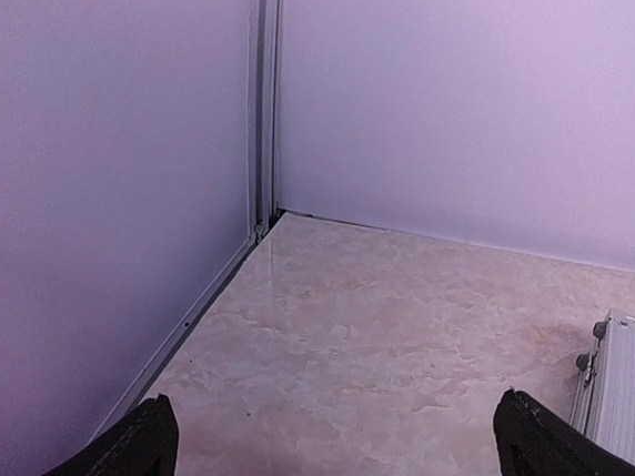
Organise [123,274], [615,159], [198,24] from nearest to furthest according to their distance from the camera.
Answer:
[123,274] < [198,24] < [615,159]

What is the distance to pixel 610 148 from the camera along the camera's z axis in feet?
1.246

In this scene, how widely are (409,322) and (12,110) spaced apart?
332mm

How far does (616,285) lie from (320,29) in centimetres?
48.0

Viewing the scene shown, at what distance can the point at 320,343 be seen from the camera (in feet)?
1.014

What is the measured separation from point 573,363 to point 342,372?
206 mm

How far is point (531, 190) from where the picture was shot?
43.8cm

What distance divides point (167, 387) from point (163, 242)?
128 millimetres

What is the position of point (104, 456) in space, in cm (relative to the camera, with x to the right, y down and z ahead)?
(-4.4, 4.5, 6.4)

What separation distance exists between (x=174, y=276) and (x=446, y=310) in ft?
0.840

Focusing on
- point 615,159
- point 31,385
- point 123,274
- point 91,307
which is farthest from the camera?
point 615,159

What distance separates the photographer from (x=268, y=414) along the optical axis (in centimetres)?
24.7

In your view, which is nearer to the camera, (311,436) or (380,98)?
(311,436)

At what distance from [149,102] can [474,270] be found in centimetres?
36.3

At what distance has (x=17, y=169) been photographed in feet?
0.548

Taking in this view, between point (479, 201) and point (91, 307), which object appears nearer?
point (91, 307)

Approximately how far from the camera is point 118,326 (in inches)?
10.75

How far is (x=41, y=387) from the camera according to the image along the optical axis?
196mm

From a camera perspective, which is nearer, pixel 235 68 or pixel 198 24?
pixel 198 24

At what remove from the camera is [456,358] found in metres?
0.295

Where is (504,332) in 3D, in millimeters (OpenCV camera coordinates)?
(169, 87, 322)

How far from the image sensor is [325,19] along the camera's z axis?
0.409 m

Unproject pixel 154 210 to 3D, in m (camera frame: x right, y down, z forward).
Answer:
(-0.134, -0.022, 0.305)
